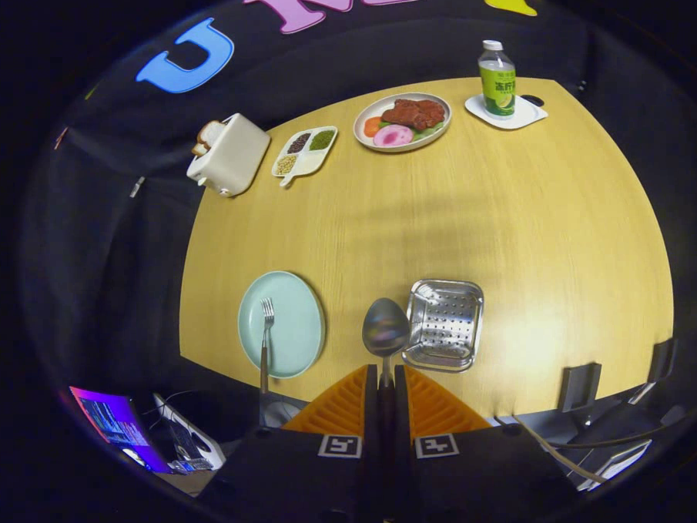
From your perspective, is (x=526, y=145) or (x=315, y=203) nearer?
(x=526, y=145)

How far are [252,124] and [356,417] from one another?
79.7 centimetres

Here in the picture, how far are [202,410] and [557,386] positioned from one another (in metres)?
1.34

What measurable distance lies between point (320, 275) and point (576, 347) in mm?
427

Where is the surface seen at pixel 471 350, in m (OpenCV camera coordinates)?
(0.155, 0.133, 0.278)

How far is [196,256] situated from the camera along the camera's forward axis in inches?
27.06

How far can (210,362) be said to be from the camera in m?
0.54

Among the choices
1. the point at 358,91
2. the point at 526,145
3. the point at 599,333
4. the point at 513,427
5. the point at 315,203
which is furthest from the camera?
the point at 358,91

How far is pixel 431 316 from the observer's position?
0.31 m

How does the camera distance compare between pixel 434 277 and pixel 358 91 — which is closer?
pixel 434 277

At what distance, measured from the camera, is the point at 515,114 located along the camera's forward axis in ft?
1.10

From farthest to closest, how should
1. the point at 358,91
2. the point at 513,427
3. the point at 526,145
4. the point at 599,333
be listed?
1. the point at 358,91
2. the point at 526,145
3. the point at 599,333
4. the point at 513,427

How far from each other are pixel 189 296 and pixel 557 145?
39.25 inches

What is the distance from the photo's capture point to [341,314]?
395 millimetres

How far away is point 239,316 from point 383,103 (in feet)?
2.05

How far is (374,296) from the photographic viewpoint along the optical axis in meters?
0.38

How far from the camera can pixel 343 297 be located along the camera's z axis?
0.40 meters

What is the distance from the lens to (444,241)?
35.1 cm

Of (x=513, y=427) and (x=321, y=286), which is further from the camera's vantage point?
(x=321, y=286)

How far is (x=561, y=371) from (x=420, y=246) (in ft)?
0.99

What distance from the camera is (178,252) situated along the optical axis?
1059 millimetres

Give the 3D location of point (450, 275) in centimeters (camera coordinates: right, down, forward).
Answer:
(14.1, 2.2, 33.2)

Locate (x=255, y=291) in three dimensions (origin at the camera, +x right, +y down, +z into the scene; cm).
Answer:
(-18.7, 6.6, 47.7)
